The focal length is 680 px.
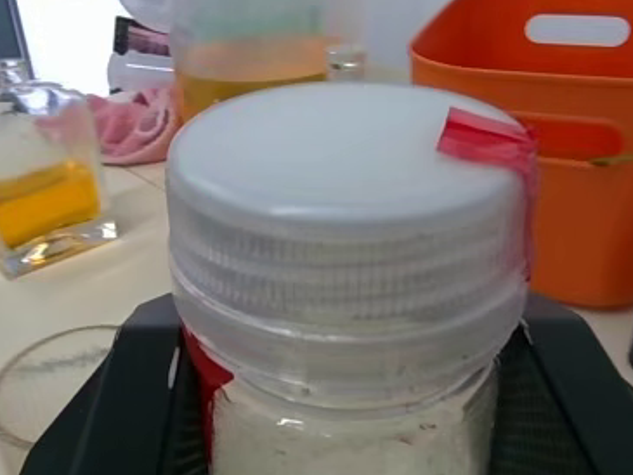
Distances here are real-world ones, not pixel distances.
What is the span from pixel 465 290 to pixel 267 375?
0.02 m

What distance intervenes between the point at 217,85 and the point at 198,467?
53.4 centimetres

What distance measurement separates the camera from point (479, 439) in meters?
0.07

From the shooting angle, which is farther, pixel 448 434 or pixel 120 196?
pixel 120 196

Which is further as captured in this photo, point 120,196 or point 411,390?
point 120,196

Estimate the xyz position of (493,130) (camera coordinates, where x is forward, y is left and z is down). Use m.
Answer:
(0.065, -0.016, -0.010)

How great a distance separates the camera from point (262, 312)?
0.06m

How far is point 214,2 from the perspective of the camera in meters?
0.55

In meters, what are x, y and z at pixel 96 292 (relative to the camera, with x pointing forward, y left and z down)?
(0.456, 0.151, 0.037)

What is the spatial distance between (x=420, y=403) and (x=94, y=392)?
0.03 metres

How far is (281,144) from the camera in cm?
6.8

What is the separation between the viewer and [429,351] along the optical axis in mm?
63

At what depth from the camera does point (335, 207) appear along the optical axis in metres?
0.06

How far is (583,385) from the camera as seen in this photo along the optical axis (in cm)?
6.5

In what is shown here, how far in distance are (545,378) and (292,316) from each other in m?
0.03

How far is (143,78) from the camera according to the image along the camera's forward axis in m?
0.74

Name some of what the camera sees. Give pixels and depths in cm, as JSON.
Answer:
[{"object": "white cap", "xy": [339, 195], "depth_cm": 5.8}]
